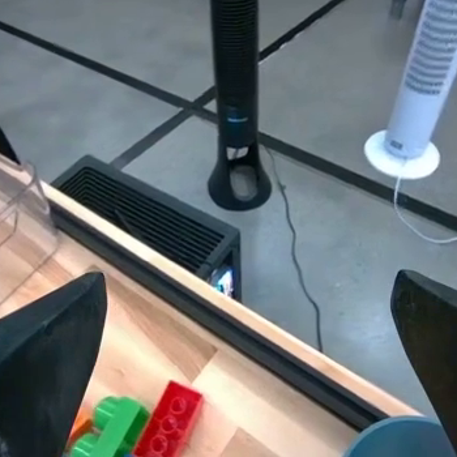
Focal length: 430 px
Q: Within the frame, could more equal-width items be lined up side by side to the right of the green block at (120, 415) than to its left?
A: yes
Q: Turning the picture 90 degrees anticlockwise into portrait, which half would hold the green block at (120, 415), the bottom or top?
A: bottom
